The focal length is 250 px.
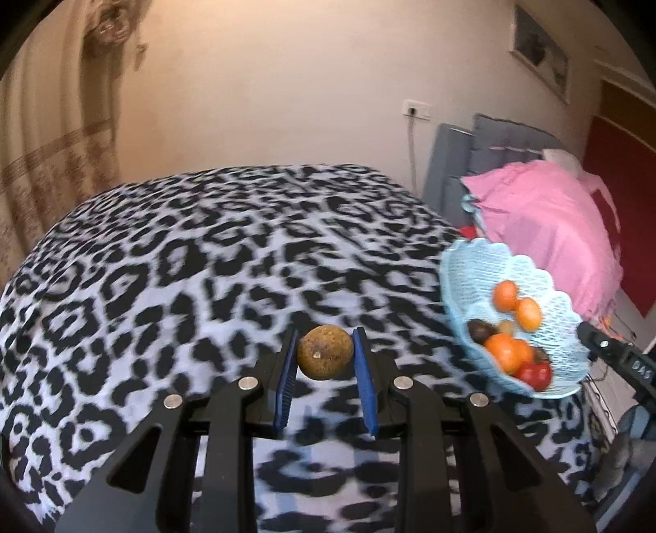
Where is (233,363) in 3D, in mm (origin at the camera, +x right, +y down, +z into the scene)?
(-73, 74, 183)

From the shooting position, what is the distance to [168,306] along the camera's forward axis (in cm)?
21.1

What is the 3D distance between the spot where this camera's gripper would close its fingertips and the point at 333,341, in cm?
2.1

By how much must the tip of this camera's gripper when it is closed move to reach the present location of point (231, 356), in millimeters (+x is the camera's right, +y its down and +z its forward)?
(-76, 35, 57)

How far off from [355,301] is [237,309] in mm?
114

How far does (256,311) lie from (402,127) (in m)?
1.32

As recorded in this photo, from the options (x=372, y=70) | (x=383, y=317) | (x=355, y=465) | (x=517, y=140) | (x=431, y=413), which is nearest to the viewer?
(x=431, y=413)

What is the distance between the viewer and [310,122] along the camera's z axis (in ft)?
3.42

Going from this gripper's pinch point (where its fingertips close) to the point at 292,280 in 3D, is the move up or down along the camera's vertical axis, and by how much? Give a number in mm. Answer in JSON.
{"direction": "up", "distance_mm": 25}

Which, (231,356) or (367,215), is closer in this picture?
(231,356)

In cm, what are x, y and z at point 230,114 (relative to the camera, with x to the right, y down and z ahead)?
(-42.5, -70.1, 91.8)

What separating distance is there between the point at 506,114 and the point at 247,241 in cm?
196.3

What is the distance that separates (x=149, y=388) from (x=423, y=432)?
195mm

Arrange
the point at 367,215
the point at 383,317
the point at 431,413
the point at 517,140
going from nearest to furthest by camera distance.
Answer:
the point at 431,413 < the point at 383,317 < the point at 367,215 < the point at 517,140

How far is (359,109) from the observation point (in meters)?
1.05

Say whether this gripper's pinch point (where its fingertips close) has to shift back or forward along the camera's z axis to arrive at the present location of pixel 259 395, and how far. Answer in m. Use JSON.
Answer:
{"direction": "back", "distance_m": 0.054}

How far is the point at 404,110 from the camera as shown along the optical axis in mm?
1091

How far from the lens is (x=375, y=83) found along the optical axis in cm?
97.3

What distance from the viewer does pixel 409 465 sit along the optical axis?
1.81 inches

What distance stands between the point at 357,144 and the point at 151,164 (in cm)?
104.3

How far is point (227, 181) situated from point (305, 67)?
869 millimetres

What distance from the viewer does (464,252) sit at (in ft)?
0.87

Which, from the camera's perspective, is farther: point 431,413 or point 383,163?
point 383,163

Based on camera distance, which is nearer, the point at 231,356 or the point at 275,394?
the point at 275,394

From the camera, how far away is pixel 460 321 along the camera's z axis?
17.2 centimetres

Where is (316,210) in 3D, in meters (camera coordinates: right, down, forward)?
(-0.013, -0.089, 0.370)

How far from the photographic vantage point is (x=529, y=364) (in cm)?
15.3
